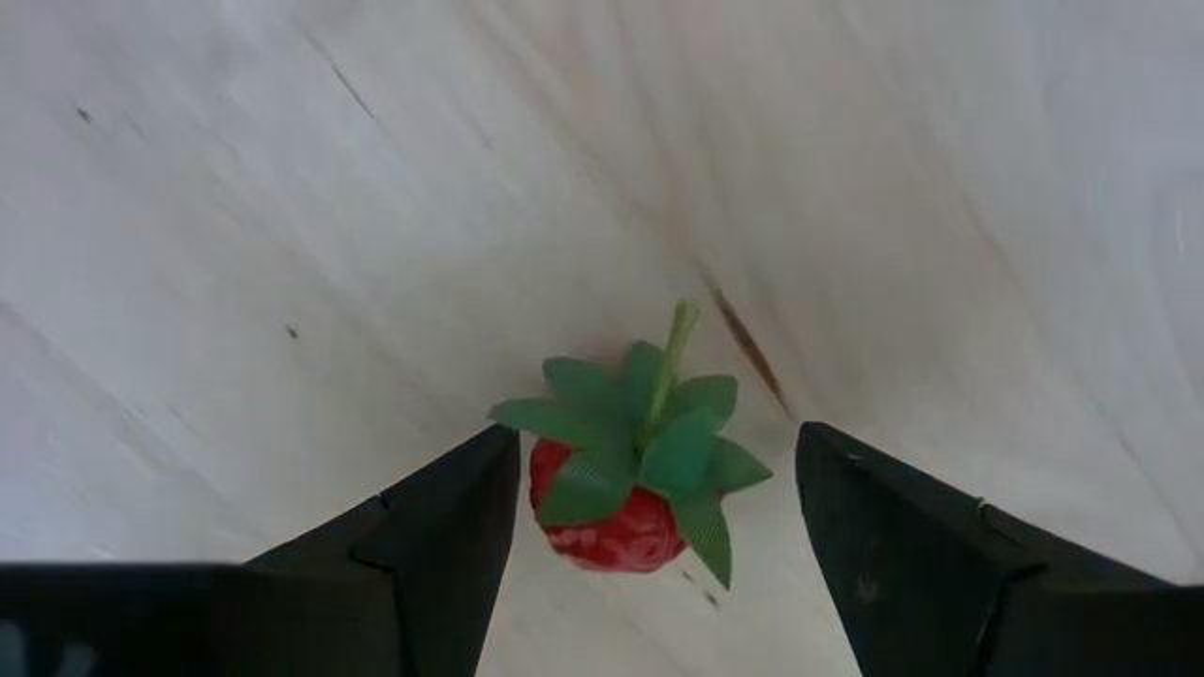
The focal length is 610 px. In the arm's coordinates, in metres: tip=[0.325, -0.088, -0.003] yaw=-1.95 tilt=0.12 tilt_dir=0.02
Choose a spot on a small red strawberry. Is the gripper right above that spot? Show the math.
Small red strawberry: pixel (636, 467)
Where the gripper would land: (663, 450)
Gap right in the picture: about -0.005 m
Gap up in the picture: about 0.002 m
Picture right, in the arm's axes = (cos(yaw), sin(yaw)) = (cos(-1.95), sin(-1.95)) = (-0.370, -0.929)
Picture up, in the arm's axes = (-sin(yaw), cos(yaw)) = (0.929, -0.370)
Move = gap right * picture right + gap up * picture up = -0.005 * (-0.370, -0.929) + 0.002 * (0.929, -0.370) = (0.004, 0.004) m
New position = tip + move = (0.325, -0.088) + (0.004, 0.004) = (0.329, -0.084) m
Length of the move = sqrt(0.004^2 + 0.004^2) = 0.006 m
Lined up (within 0.02 m)? 0.006 < 0.02, so yes
